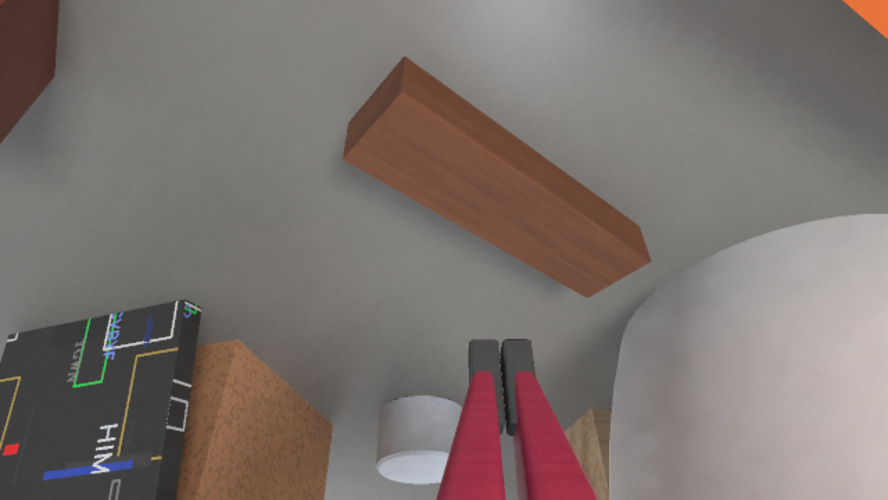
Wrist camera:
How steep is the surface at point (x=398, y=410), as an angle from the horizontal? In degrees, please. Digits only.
90
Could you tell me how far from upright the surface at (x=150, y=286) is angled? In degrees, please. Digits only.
90
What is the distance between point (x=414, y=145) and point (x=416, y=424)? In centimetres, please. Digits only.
17.7
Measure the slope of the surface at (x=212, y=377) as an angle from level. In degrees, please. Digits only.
90
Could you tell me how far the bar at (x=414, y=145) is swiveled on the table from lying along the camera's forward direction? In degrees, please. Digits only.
49
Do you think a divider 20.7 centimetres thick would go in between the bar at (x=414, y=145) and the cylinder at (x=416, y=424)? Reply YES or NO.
NO.
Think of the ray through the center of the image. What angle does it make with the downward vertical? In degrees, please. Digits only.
49
